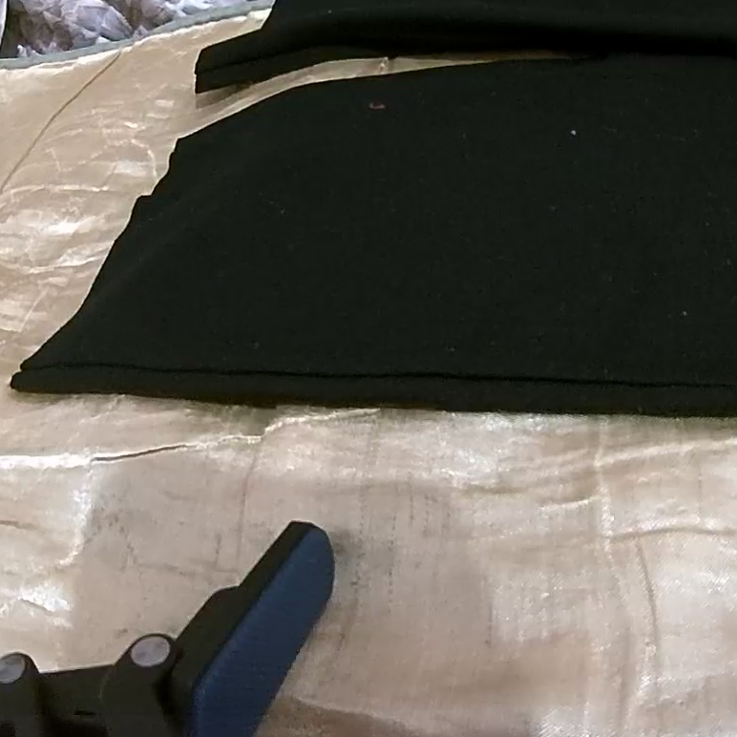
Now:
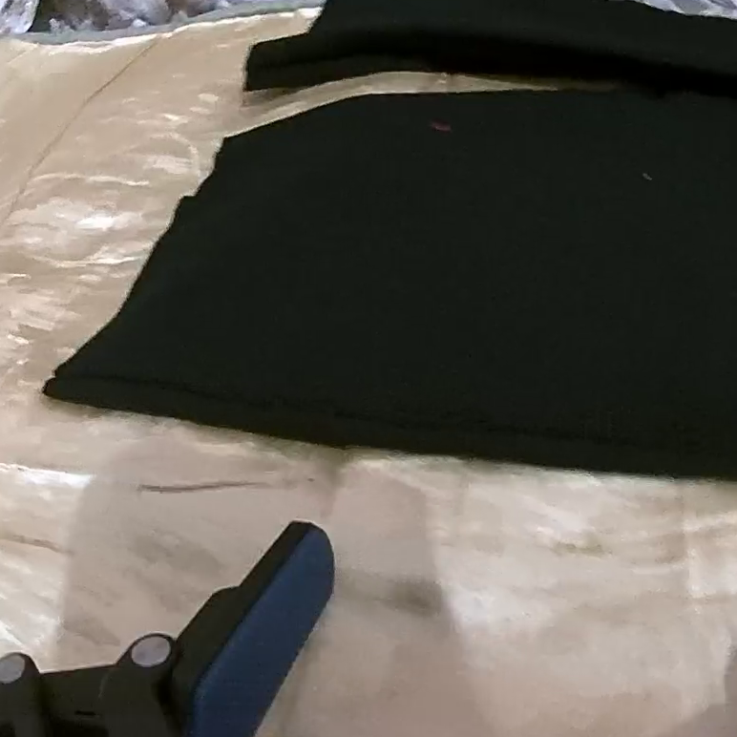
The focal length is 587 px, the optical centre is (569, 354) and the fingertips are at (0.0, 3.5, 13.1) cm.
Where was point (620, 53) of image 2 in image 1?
[562, 24]
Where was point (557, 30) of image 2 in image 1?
[491, 5]
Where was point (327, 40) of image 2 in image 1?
[272, 36]
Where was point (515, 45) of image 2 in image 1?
[454, 24]
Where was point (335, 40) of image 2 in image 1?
[279, 36]
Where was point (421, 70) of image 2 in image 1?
[363, 56]
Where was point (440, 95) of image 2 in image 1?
[379, 77]
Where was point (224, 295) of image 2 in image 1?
[173, 279]
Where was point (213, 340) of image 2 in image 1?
[161, 320]
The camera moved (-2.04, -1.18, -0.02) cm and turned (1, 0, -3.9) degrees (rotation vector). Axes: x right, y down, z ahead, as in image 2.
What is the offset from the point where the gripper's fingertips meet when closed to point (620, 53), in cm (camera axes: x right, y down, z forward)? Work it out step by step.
In image 1: (562, 24)
Lens distortion: too large to triangulate
Estimated depth ≈ 23.1 cm
Right of the camera ≈ 2.2 cm
Down from the camera ≈ -13.1 cm
Offset = (right, down, depth) − fingertips = (2.2, -13.1, 23.1) − (0.0, 3.5, 13.1) = (2.2, -16.6, 10.0) cm
Is that point where the fingertips would close? no
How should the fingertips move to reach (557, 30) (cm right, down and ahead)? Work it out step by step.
In image 1: (491, 5)
Lens distortion: too large to triangulate
Estimated depth ≈ 23.8 cm
Right of the camera ≈ -0.6 cm
Down from the camera ≈ -14.8 cm
Offset = (right, down, depth) − fingertips = (-0.6, -14.8, 23.8) − (0.0, 3.5, 13.1) = (-0.6, -18.3, 10.7) cm
Is that point where the fingertips would close? no
